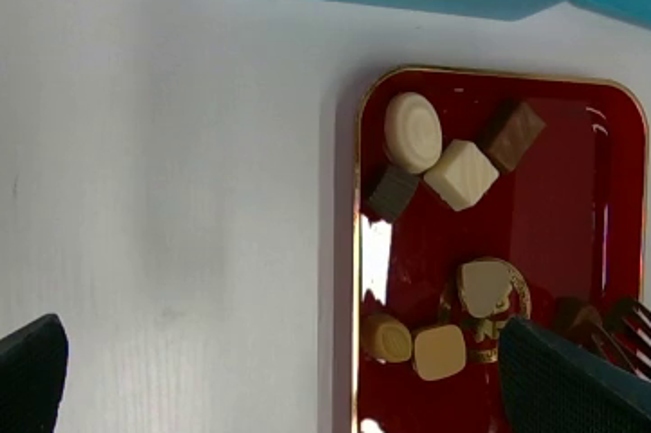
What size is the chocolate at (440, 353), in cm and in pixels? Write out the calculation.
Physical size ~ 2.7 cm
Opposite edges: (440, 325), (440, 379)
Apparent size = 379 - 325 = 54 px
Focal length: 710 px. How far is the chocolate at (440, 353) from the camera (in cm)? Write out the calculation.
Depth = focal length * physical size / apparent size = 710 * 2.7 / 54 = 35.5 cm
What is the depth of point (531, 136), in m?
0.353
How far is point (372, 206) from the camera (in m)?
0.332
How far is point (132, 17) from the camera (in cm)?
30.6
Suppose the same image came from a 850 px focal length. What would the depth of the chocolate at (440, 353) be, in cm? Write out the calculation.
Depth = focal length * physical size / apparent size = 850 * 2.7 / 54 = 42.5 cm
